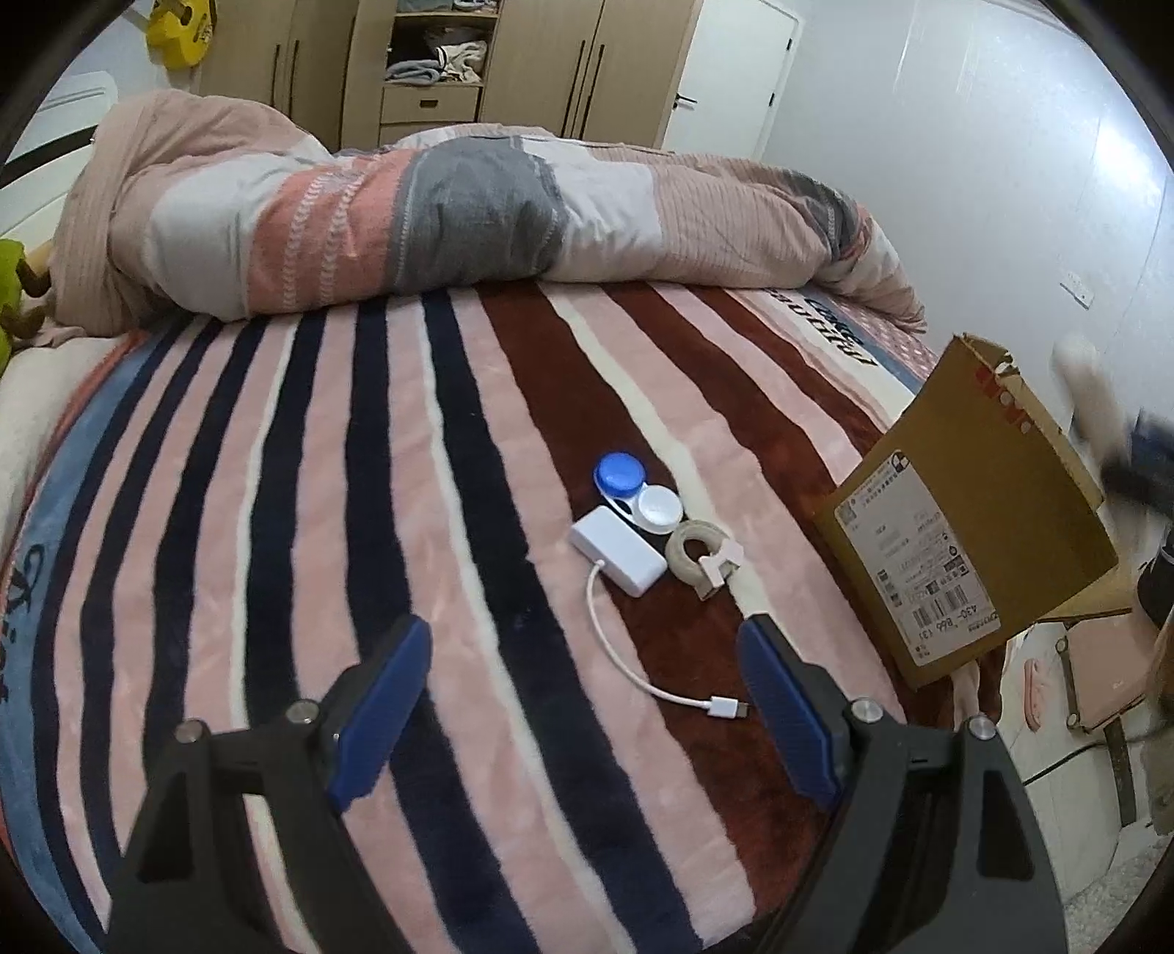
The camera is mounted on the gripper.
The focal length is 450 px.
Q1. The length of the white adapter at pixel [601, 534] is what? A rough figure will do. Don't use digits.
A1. five centimetres

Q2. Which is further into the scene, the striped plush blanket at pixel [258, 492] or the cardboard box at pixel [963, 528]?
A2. the striped plush blanket

